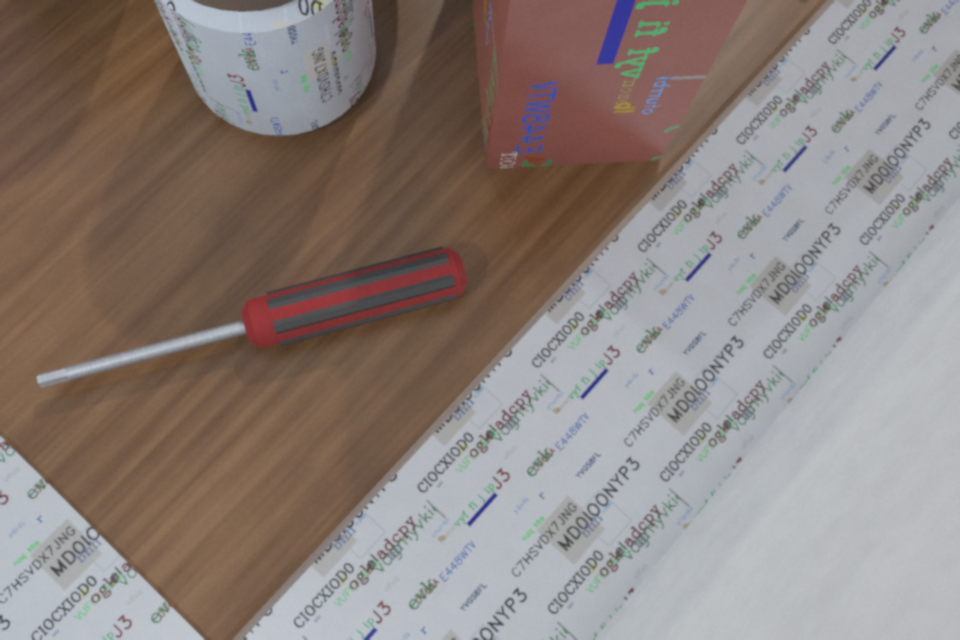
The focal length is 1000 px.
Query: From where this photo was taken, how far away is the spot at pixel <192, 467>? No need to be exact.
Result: ~35 centimeters
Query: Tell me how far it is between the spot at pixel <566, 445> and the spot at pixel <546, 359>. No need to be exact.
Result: ~11 centimeters
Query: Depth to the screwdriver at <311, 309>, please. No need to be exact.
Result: ~35 centimeters
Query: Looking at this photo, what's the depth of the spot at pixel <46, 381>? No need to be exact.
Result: ~34 centimeters
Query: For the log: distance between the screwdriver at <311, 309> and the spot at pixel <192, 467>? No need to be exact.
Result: ~7 centimeters
